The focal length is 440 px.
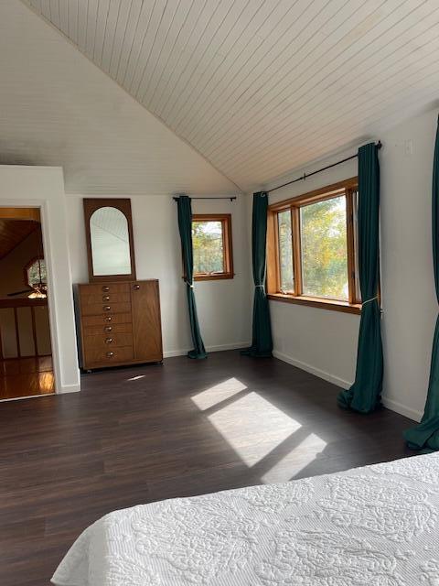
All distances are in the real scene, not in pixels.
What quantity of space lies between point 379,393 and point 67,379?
3177mm

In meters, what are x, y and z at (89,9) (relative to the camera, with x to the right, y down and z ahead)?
(-1.04, -2.26, 3.52)

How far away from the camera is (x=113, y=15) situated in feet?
11.3

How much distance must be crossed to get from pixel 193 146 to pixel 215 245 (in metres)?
1.60

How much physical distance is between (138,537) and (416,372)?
2.89m

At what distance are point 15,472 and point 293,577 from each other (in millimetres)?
2546

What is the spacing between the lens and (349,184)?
412 centimetres

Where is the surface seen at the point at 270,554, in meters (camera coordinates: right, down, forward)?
(0.12, 0.62, 1.04)

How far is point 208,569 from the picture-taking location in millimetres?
1003

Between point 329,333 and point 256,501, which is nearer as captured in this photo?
point 256,501

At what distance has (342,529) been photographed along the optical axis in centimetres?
112

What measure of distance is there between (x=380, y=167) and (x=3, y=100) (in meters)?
3.64

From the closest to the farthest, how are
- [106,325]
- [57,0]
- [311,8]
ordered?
[311,8] → [57,0] → [106,325]

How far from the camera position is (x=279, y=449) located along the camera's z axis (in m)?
3.08

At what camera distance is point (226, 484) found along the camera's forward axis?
2.62m

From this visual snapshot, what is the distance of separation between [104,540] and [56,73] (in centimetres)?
437

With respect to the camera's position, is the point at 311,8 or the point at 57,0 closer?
the point at 311,8

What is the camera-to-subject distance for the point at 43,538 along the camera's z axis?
7.20 feet

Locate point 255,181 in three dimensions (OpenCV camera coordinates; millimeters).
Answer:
(476, -1465, 5824)

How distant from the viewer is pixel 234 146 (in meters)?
4.98

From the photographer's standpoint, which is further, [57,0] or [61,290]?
[61,290]

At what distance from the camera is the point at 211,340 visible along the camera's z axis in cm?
652

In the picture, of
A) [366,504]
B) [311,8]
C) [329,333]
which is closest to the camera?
[366,504]
